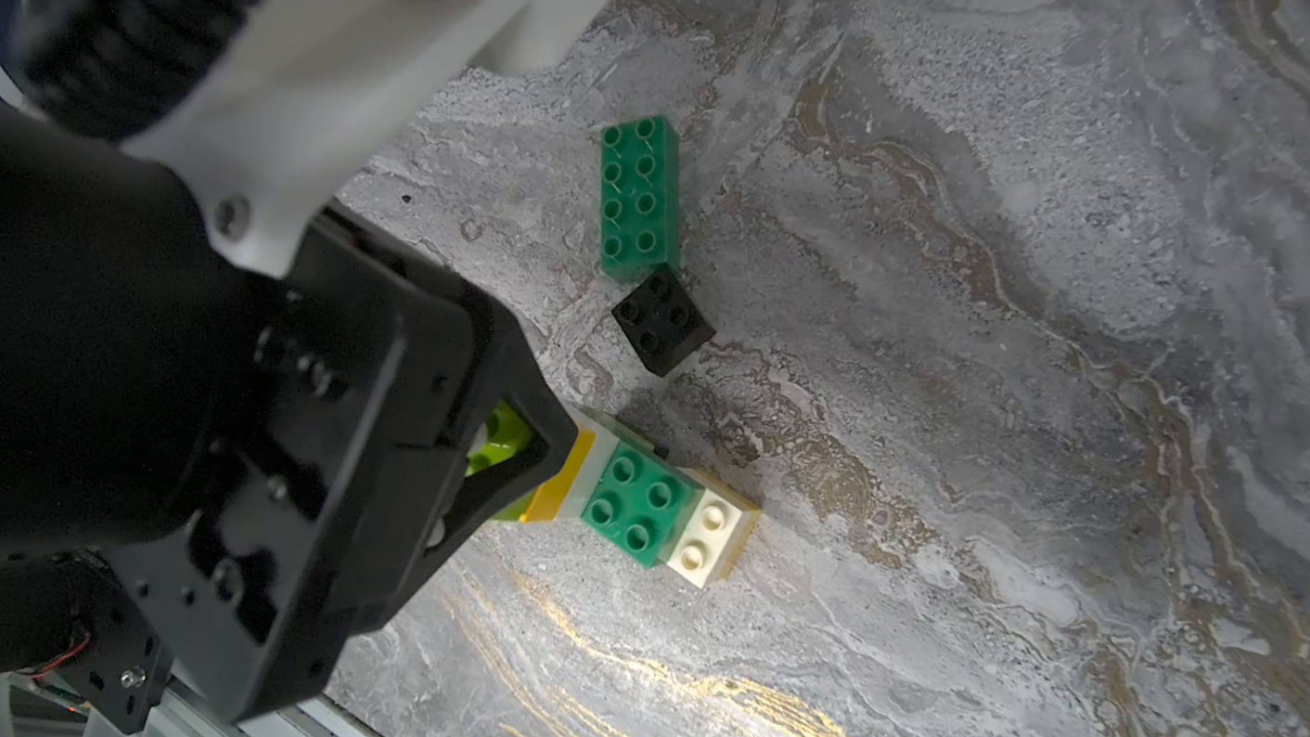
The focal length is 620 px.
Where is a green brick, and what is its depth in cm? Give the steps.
Location: (642, 206)
Endpoints: (636, 121), (641, 279)
Size in pixels = √((641 - 636)² + (279 - 121)²) = 158 px
Real size ≈ 6.7 cm
Depth = focal length × real size / size in pixels = 620 × 6.7 / 158 = 26.3 cm
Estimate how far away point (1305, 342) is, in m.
0.209
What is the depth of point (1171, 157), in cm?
22.7
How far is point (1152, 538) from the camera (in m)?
0.217
